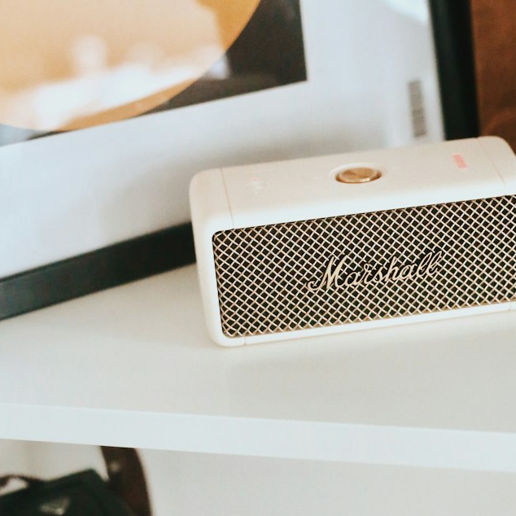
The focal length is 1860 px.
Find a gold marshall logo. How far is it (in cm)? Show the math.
Position in the image: (375, 272)
Edges: (308, 282), (440, 262)
Size in pixels = sqrt((440 - 308)^2 + (282 - 262)^2) = 134 px
Actual size: about 6.1 cm
Distance = focal length * actual size / size in pixels = 1860 * 6.1 / 134 = 84.7 cm
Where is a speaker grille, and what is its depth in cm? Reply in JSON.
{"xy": [375, 260], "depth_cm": 84.5}
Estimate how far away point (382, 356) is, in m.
0.84
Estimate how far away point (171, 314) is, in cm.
88.9
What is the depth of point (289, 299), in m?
0.84
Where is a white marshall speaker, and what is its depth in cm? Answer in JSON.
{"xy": [364, 240], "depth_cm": 84.1}
